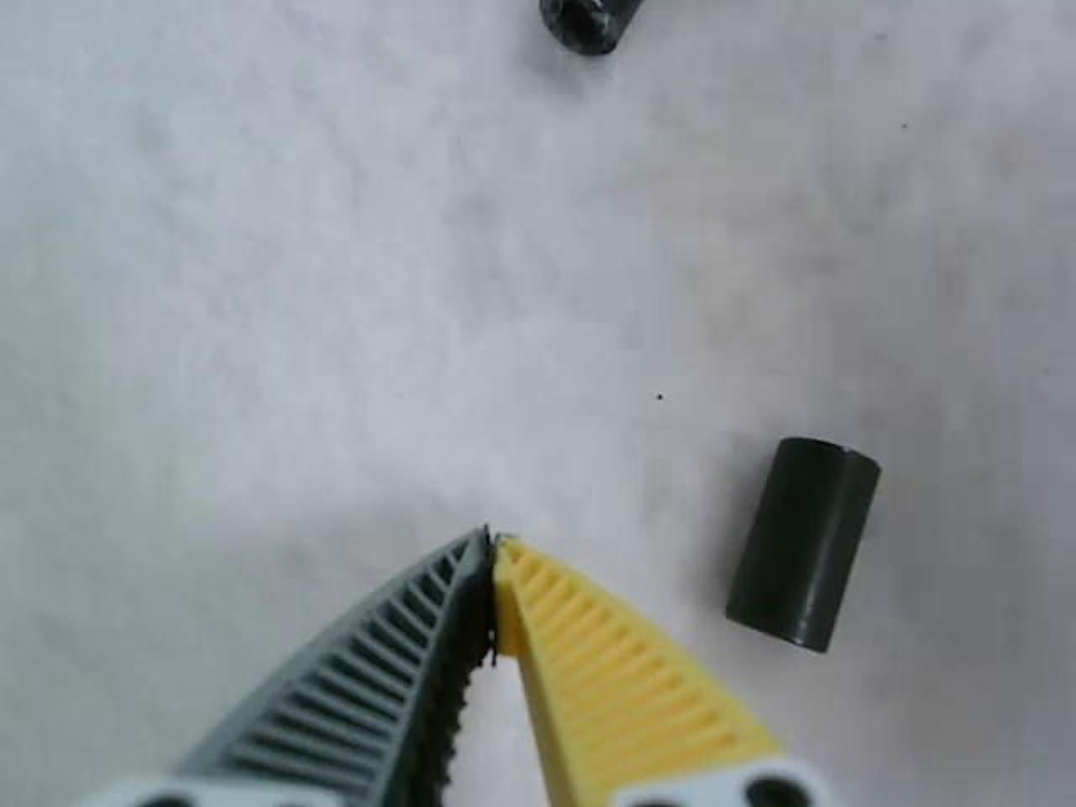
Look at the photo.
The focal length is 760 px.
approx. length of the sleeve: 1.3 inches
